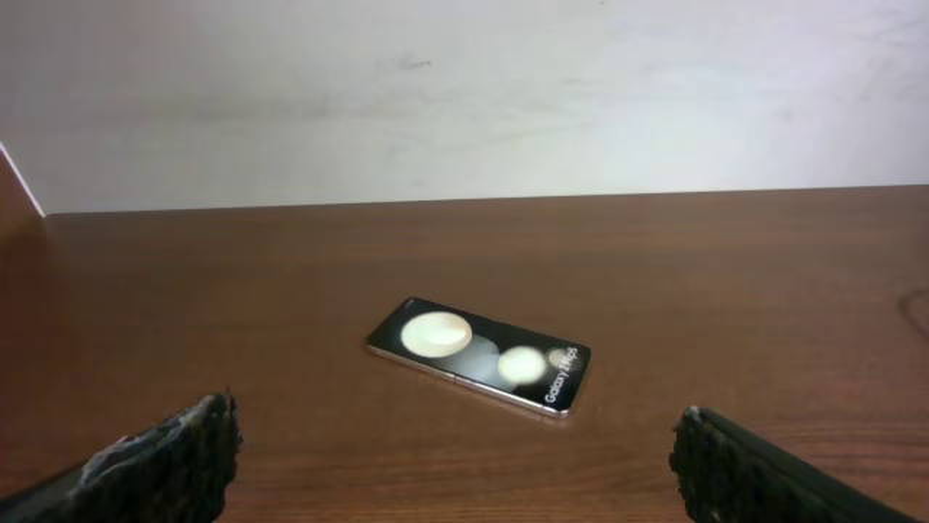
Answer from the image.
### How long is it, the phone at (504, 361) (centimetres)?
16 centimeters

